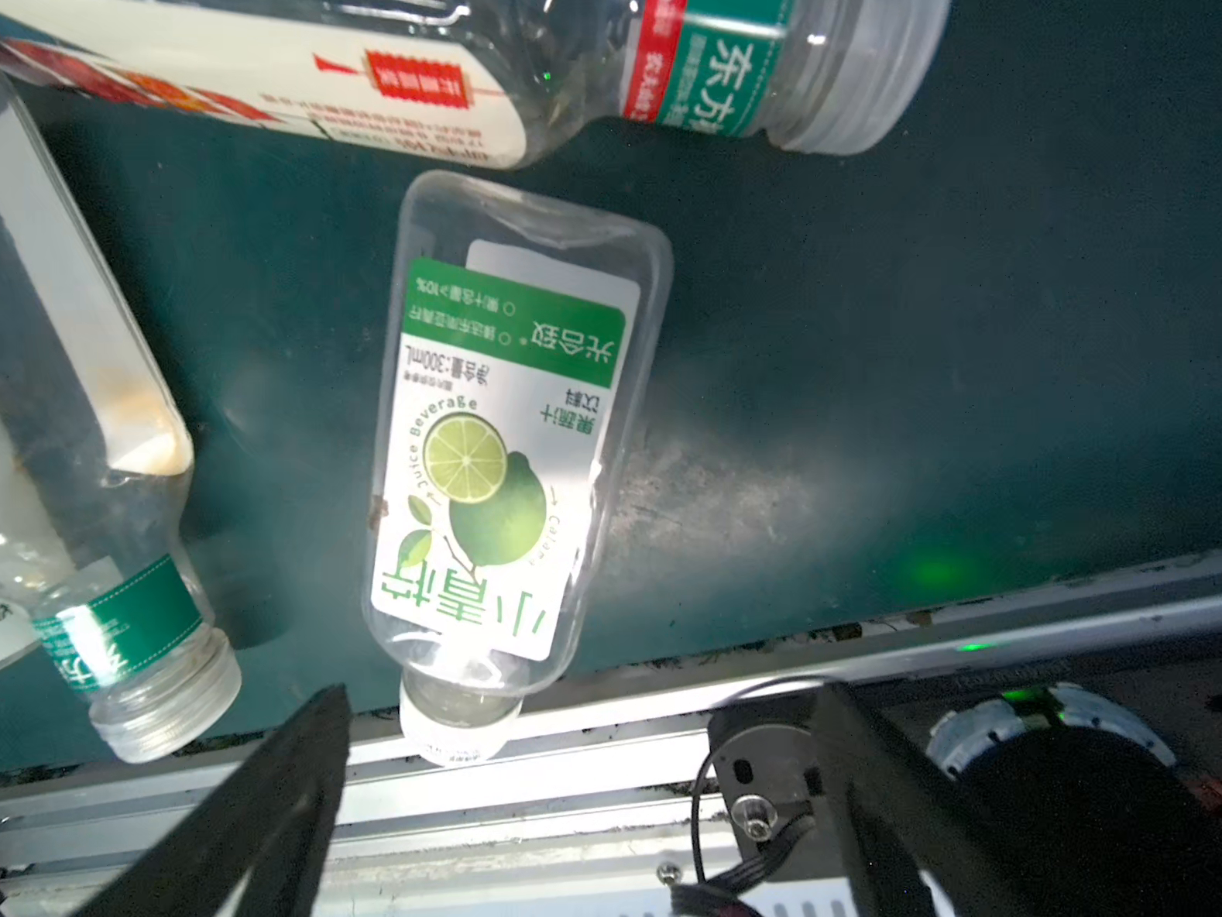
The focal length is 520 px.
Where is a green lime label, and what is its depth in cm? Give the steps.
Pixel: (107, 637)
Edges: (104, 594), (141, 669)
Size in the image = √((141 − 104)² + (669 − 594)²) = 84 px
Physical size ≈ 2.6 cm
Distance = focal length × physical size ÷ size in the image = 520 × 2.6 ÷ 84 = 16.1 cm
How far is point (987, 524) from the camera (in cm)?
15.9
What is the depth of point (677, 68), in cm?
10.2
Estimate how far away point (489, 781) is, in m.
0.21
